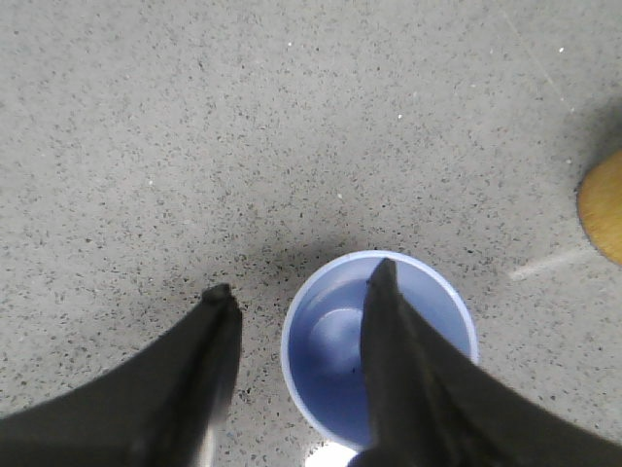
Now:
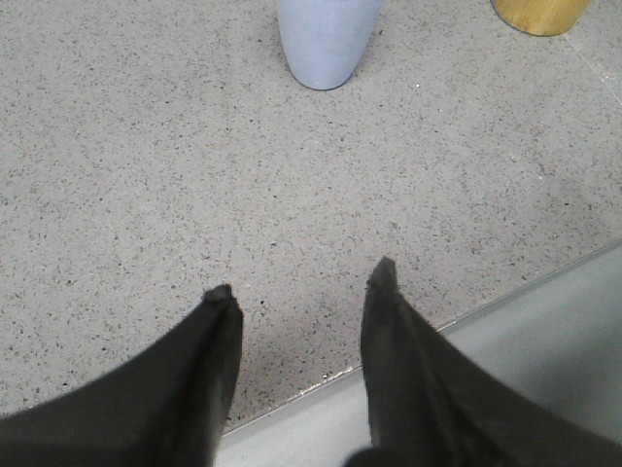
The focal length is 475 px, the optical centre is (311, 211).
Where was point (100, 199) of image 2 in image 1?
out of view
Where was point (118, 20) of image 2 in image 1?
[56, 286]
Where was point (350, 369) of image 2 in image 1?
out of view
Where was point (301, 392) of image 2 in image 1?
out of view
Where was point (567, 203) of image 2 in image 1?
out of view
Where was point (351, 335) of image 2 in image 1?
out of view
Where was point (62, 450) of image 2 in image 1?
on the gripper
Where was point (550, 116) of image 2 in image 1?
out of view
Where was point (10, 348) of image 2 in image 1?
out of view
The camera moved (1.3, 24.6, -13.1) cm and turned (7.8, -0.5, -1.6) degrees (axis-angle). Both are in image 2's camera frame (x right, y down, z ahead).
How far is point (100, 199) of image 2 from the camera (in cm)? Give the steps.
In image 1: out of view, so can't triangulate
Depth by eye ≈ 34.6 cm
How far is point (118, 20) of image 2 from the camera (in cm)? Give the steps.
In image 1: (56, 286)
Lens distortion: small
With the camera's turn undone = (56, 286) rotated by (-7.8, 0.5, 1.6) degrees = (51, 346)
Parallax in y = 346 - 20 = 326 px
Pixels from centre = 346 - 211 = 135 px
Depth = (focal length * move down - pixels from centre * move ahead) / parallax = (475 * 24.6 - 135 * (-13.1)) / 326 = (11685 - (-1768.5)) / 326 = 13453.5 / 326 = 41.3 cm
